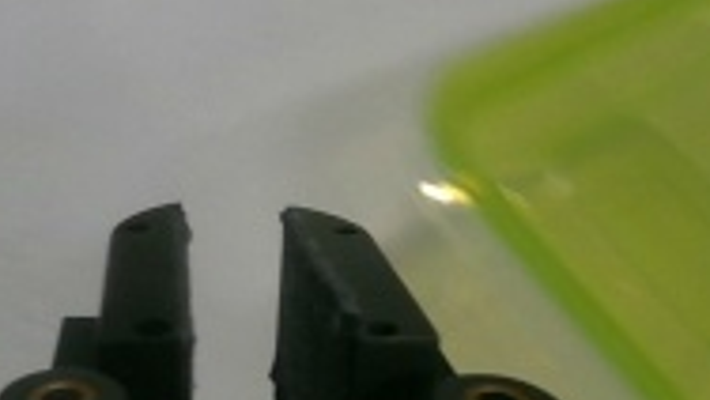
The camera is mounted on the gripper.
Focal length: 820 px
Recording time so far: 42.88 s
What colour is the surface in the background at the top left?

Pale grey or off-white

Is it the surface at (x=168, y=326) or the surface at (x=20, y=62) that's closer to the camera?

surface at (x=168, y=326)

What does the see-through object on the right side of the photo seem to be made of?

It seems to be made of plastic.

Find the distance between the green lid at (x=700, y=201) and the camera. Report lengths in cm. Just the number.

26.1

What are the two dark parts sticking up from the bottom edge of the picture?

They are the jaws of a gripper.

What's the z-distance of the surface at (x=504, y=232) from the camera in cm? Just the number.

21.8

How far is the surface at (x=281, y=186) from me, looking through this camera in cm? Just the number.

19.3

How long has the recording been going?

42.88 s

